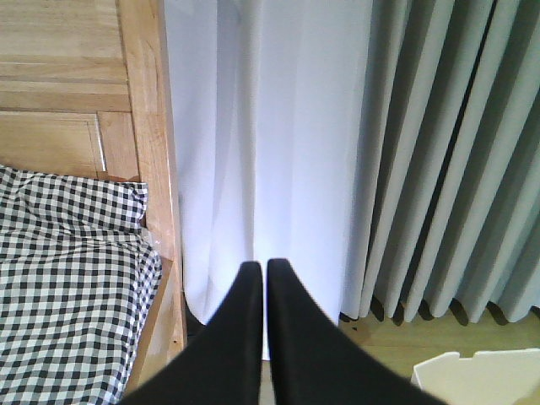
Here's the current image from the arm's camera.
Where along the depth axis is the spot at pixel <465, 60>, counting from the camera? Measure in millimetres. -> Relative to the camera, the spot at pixel <465, 60> sits at a depth of 934 millimeters.
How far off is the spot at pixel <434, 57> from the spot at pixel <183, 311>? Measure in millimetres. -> Going straight from the spot at pixel <183, 311> to the spot at pixel <434, 57> covers 845 millimeters.
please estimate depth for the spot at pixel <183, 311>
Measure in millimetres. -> The spot at pixel <183, 311> sits 1058 millimeters from the camera.
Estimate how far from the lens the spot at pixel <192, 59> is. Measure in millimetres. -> The spot at pixel <192, 59> lies at roughly 876 millimeters from the camera.
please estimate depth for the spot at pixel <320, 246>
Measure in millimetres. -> Along the camera's viewing axis, the spot at pixel <320, 246> is 1016 millimeters out.
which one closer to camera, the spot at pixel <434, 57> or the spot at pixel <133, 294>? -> When the spot at pixel <434, 57> and the spot at pixel <133, 294> are compared by distance to the camera, the closer is the spot at pixel <133, 294>.
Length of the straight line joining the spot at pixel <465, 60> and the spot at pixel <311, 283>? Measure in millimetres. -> The spot at pixel <465, 60> and the spot at pixel <311, 283> sit about 626 millimeters from each other.
